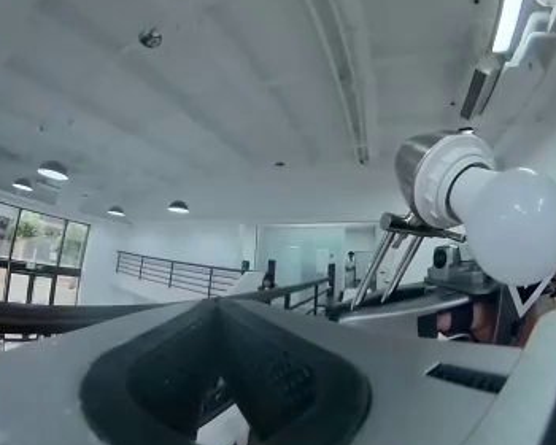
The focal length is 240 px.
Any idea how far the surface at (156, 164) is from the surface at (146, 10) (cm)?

444.9

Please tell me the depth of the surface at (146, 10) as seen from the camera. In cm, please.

175.7

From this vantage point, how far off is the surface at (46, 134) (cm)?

363.0

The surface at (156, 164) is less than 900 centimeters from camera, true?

Yep.

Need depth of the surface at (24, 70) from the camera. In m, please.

1.937

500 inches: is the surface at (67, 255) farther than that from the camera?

Nope.

